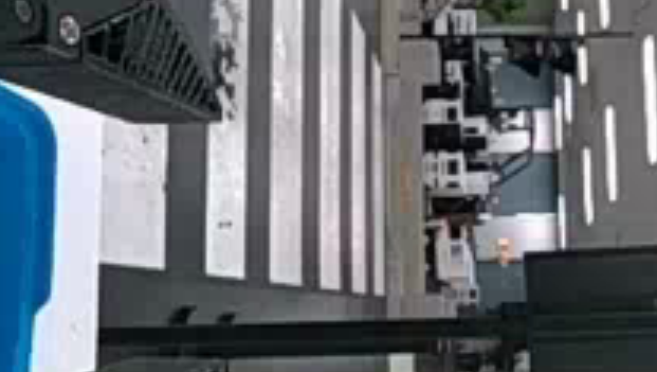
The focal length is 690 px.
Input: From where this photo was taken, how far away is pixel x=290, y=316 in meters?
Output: around 3.73 metres
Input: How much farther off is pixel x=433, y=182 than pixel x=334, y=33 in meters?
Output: around 2.04 metres
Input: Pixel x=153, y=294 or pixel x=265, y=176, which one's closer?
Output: pixel x=153, y=294
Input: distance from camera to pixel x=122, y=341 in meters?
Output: around 1.76 metres
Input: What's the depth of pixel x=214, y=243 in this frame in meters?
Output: around 2.84 metres
